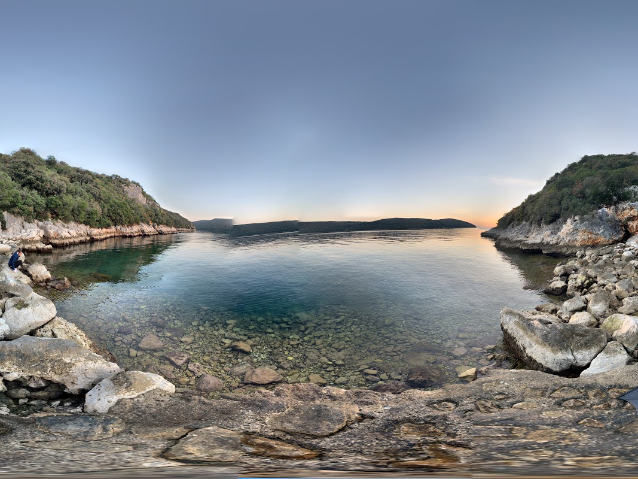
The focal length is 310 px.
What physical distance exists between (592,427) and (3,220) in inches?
1640

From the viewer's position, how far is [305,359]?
8446 millimetres

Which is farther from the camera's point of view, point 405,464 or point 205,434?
point 205,434

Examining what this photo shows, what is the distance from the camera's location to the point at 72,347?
6907mm

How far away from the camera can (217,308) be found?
12.8 meters

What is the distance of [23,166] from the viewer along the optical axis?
4354 cm

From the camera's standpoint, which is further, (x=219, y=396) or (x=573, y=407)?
(x=219, y=396)

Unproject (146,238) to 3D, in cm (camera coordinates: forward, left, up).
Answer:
(6478, 3153, 7)

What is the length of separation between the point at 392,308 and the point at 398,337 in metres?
2.99

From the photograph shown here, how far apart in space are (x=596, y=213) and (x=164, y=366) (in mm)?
44493

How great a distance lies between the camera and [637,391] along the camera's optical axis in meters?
4.81

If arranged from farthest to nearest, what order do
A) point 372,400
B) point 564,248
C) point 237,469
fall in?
point 564,248 → point 372,400 → point 237,469

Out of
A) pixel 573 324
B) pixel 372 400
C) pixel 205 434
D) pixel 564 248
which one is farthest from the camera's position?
pixel 564 248

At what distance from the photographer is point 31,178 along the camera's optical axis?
42346 mm

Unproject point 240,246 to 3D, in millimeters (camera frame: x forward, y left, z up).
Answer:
(41623, 9267, -941)

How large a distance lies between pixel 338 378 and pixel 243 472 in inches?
177

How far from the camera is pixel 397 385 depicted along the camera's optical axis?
6980 mm

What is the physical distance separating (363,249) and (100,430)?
1290 inches

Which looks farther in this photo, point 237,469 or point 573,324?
point 573,324

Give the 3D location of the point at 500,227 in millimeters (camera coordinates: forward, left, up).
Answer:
(71253, -45342, 2755)

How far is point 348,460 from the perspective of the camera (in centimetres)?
367

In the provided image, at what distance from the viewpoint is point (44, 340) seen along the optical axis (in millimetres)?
7009

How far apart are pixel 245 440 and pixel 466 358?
6343 mm
